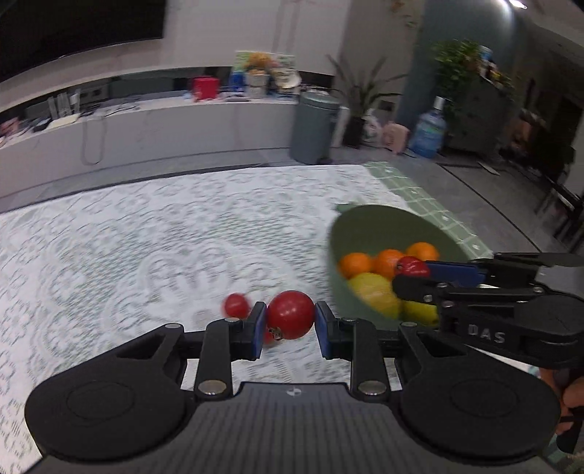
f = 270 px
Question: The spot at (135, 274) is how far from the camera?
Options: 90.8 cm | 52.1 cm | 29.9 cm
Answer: 29.9 cm

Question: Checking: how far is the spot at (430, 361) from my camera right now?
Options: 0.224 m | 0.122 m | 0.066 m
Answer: 0.066 m

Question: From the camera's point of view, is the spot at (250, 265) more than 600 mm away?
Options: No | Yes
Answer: No

